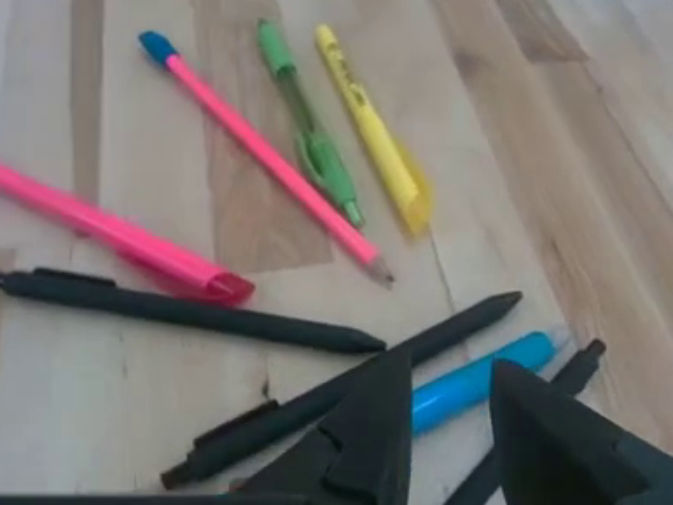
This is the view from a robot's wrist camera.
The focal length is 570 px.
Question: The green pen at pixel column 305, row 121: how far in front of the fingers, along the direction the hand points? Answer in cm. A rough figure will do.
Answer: Approx. 18 centimeters.

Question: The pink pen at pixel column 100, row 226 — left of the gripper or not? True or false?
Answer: True

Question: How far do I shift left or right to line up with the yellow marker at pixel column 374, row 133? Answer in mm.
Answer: 22 millimeters left, roughly.

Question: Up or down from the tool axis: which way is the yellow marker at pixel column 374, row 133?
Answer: You'd move up.

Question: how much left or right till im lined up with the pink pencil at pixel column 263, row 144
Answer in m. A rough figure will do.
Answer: Close to 0.07 meters left.

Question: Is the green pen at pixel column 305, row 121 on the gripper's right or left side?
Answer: The answer is left.

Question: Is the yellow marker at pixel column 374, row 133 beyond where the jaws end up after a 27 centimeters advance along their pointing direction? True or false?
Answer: False

